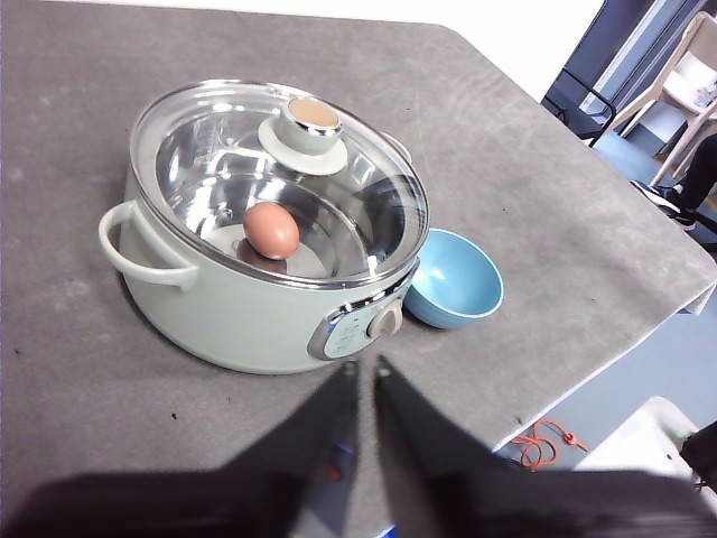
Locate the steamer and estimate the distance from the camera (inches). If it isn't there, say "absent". (242, 314), 14 in
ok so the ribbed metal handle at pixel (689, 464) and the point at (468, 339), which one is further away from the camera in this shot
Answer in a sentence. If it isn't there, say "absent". absent
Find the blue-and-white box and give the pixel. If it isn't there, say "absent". absent
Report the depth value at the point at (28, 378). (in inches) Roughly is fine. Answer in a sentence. The camera is separated from the point at (28, 378) by 15 in.
